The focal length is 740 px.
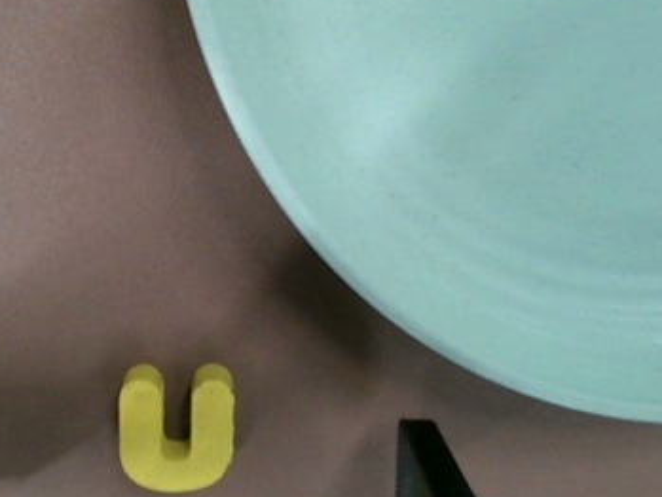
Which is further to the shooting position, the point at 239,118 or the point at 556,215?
the point at 556,215

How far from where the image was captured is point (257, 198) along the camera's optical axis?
0.149 meters

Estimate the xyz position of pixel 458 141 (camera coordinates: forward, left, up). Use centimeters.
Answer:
(14.9, -2.5, 2.2)

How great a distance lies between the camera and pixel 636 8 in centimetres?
14.9

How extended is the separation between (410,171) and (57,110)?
0.232 feet

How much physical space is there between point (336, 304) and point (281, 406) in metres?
0.025

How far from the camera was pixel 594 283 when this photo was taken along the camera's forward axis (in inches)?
6.21

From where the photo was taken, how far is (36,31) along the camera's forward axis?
134 mm

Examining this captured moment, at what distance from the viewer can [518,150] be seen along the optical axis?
0.497 feet

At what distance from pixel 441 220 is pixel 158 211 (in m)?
0.057

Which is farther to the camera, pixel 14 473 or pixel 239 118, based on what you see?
pixel 14 473

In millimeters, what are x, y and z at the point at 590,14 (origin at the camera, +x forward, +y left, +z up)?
(148, -51, 47)

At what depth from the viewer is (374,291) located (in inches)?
5.16

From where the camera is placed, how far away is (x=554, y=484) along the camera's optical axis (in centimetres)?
17.5

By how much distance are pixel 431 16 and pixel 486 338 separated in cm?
6.2

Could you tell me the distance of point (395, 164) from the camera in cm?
14.5

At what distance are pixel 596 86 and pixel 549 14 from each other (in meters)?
0.018

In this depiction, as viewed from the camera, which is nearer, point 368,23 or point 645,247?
point 368,23

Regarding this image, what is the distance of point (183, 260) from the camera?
14.9cm

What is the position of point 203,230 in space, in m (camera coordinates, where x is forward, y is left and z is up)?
(0.149, 0.026, 0.004)

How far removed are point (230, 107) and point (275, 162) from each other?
0.012 metres
